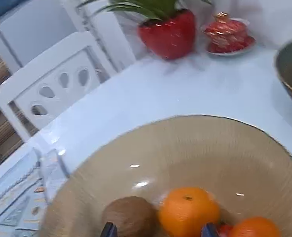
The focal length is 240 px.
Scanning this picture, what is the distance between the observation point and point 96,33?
2.838 feet

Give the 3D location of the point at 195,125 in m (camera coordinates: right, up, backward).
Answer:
(0.056, -0.007, -0.269)

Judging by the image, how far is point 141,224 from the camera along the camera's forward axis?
22.2 cm

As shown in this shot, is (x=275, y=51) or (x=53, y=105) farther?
(x=53, y=105)

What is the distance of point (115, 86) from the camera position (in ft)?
2.082

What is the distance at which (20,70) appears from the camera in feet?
2.166

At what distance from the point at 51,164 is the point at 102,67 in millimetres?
419

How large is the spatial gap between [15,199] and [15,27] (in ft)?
3.004

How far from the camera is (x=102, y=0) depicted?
25.23 inches

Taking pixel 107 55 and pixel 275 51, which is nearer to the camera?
pixel 275 51

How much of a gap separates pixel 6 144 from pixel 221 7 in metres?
1.815

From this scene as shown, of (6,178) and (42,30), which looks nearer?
(6,178)

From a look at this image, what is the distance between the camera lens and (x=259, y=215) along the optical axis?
19.4cm

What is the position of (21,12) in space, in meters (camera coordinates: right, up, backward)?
(-0.583, 0.536, -0.954)

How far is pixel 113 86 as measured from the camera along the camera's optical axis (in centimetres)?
64.0

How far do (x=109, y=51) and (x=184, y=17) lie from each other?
0.391m

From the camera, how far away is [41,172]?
1.375 ft
